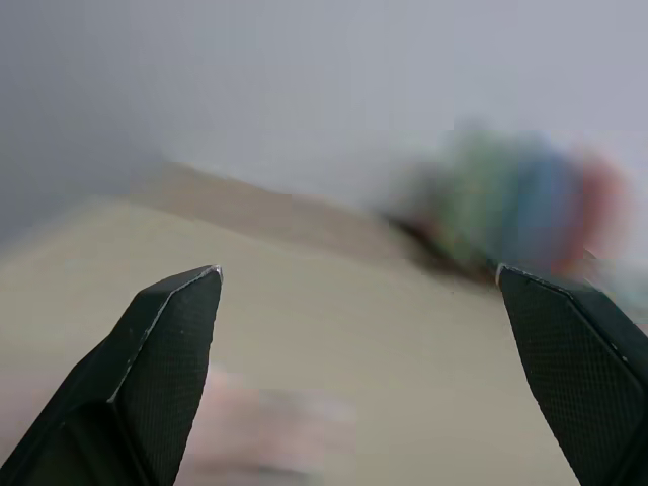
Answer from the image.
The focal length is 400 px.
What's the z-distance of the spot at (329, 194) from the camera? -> Approx. 91.1 cm
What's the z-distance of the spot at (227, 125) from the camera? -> Approx. 86.4 cm
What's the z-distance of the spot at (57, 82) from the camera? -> Approx. 83.5 cm
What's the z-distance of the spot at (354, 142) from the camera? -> Approx. 86.8 cm
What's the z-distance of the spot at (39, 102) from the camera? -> Approx. 84.7 cm
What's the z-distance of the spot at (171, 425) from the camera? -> Approx. 7.1 cm
